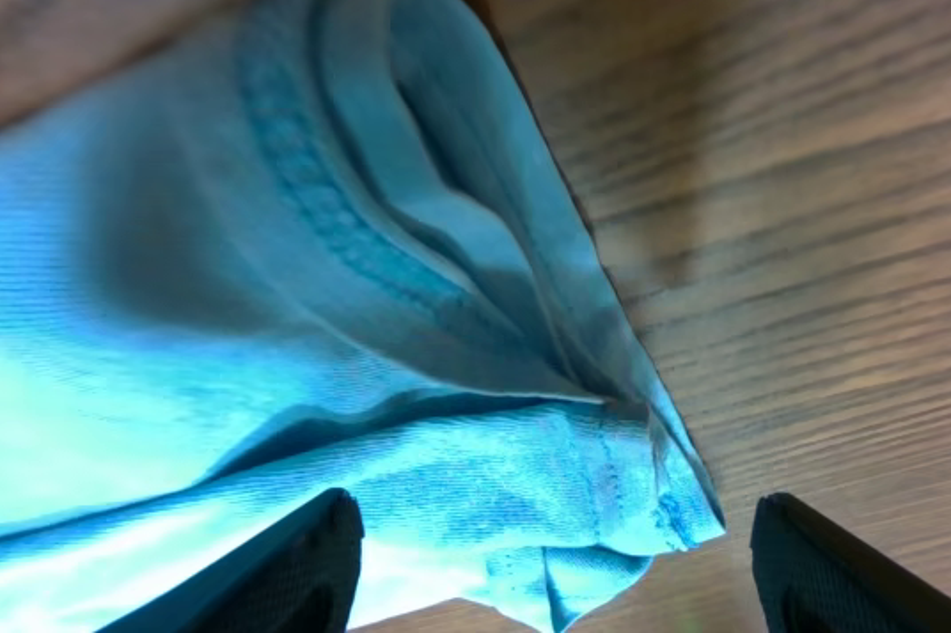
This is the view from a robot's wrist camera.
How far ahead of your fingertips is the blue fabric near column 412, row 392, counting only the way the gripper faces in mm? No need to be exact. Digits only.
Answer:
23
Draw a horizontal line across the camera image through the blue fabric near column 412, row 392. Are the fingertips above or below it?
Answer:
below
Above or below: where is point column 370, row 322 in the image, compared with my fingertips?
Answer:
above
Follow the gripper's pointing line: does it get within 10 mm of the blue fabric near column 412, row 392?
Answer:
no
